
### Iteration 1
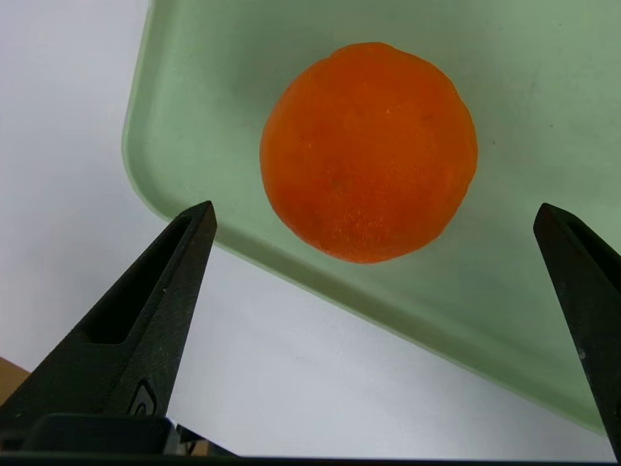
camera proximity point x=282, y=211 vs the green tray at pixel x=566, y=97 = point x=282, y=211
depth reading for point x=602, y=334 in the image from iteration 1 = 8.1 cm
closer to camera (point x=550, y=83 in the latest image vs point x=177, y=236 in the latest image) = point x=177, y=236 in the latest image

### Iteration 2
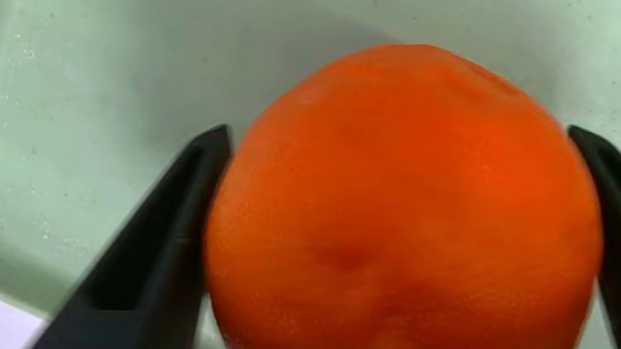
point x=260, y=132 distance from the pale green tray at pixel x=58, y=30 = 8.8 cm
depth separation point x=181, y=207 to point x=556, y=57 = 3.4 cm
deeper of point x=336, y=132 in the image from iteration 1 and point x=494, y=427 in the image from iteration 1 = point x=494, y=427 in the image from iteration 1
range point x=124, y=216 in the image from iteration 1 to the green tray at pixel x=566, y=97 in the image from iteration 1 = 22.4 cm
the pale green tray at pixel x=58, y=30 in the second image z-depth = 14.6 cm
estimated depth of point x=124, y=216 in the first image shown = 23.9 cm
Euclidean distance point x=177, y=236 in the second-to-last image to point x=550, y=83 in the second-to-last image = 15.1 cm
